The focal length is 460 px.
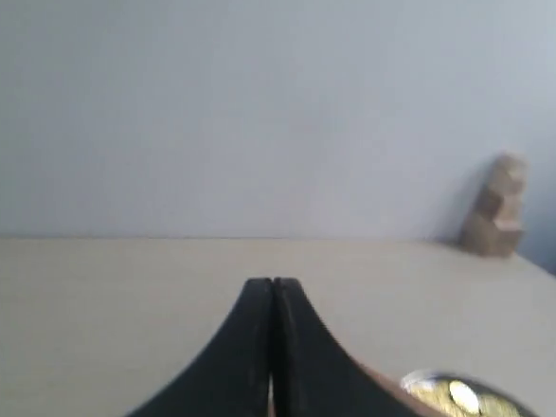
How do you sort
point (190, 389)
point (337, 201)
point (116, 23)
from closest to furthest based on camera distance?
point (190, 389) < point (116, 23) < point (337, 201)

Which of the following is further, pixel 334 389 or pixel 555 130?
pixel 555 130

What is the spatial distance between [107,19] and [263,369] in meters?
0.583

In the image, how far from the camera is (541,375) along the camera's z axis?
0.668 meters

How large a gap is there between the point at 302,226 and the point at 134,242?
0.296 m

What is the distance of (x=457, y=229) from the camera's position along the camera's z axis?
103.3 centimetres

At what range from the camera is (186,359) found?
1.724ft

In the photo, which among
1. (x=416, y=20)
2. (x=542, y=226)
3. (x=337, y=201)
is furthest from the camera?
(x=542, y=226)

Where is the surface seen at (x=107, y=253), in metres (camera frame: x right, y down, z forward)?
(-0.246, 0.065, 0.676)

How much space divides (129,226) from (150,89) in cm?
21.6

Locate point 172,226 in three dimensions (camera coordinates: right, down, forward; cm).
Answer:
(-16.8, 2.9, 74.6)

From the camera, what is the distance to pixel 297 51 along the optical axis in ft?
2.207

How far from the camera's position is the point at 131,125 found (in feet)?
2.091

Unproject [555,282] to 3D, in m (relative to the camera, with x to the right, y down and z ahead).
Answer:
(0.574, 0.153, 0.991)

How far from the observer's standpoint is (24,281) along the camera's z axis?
577 mm

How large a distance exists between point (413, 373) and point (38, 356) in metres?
0.427

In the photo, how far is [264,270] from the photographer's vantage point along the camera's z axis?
2.420 feet

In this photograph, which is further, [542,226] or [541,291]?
[542,226]

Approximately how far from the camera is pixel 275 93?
2.276 feet

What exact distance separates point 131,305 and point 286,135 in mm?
344

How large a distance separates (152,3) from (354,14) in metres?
0.291

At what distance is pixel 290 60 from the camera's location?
675mm

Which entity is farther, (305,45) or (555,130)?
(555,130)
